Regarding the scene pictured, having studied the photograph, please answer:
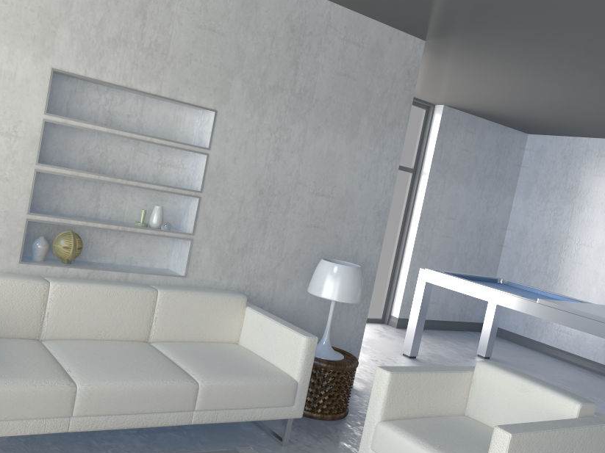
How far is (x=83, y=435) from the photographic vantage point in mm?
3024

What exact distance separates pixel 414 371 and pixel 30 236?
6.93 ft

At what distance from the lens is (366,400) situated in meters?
4.43

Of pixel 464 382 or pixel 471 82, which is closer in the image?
pixel 464 382

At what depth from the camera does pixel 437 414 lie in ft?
10.5

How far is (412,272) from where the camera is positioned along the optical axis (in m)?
7.26

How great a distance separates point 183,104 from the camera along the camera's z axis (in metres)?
3.75

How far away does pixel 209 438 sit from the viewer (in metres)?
3.28

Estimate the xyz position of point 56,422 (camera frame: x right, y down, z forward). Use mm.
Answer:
(-1005, 801, 2631)

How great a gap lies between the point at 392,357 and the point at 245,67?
312 cm

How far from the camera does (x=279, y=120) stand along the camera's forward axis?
3992 mm

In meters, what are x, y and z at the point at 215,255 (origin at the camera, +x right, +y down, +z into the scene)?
(-0.52, 0.18, 3.89)

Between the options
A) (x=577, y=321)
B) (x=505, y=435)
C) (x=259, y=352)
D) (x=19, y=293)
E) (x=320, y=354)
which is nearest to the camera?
(x=505, y=435)

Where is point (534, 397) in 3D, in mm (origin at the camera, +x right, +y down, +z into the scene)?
(1060, 785, 3004)

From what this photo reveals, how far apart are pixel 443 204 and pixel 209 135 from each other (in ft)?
13.8

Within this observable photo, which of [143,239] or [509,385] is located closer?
[509,385]

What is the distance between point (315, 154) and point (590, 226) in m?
4.37

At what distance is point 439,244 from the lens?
744cm

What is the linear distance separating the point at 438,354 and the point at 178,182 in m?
3.51

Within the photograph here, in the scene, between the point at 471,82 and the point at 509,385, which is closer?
the point at 509,385

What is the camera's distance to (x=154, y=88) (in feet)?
11.5

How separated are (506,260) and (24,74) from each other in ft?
20.9

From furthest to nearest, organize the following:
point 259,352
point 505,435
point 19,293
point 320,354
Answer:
1. point 320,354
2. point 259,352
3. point 19,293
4. point 505,435
